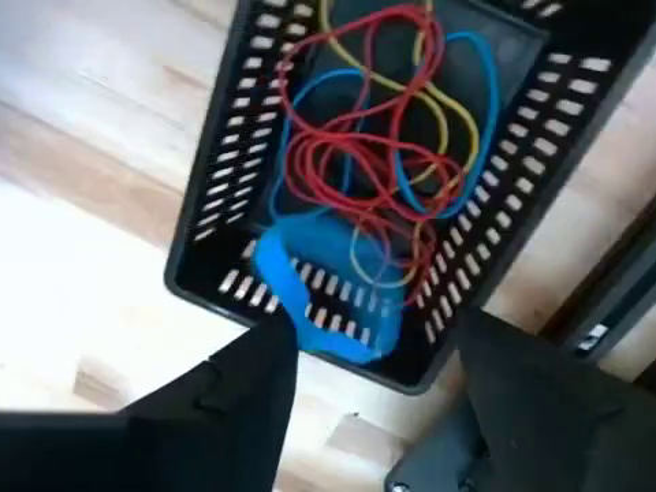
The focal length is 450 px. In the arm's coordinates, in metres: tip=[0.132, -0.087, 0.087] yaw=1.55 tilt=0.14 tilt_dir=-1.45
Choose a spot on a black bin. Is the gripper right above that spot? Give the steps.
Black bin: pixel (573, 45)
Where the gripper would land: (391, 213)
Offset right in the picture ≈ 0.059 m
Offset up in the picture ≈ 0.066 m
Picture right, in the arm's axes = (cos(yaw), sin(yaw)) = (cos(1.55), sin(1.55)) = (0.021, 1.000)
Picture up, in the arm's axes = (-sin(yaw), cos(yaw)) = (-1.000, 0.021)
Move = offset right · picture right + offset up · picture up = 0.059 · (0.021, 1.000) + 0.066 · (-1.000, 0.021) = (-0.065, 0.060) m
New position = tip + move = (0.132, -0.087) + (-0.065, 0.060) = (0.067, -0.027) m
Distance to move = √((-0.065)² + 0.060²) = 0.088 m
Lined up (within 0.02 m)? 0.088 ≥ 0.02, so no
